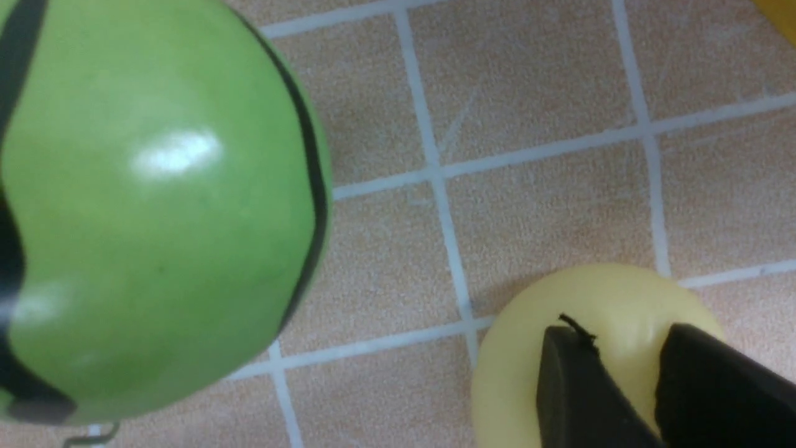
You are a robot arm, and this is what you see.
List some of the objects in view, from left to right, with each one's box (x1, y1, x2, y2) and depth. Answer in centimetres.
green black ball: [0, 0, 331, 425], 6.8 cm
yellow object: [471, 264, 724, 448], 11.2 cm

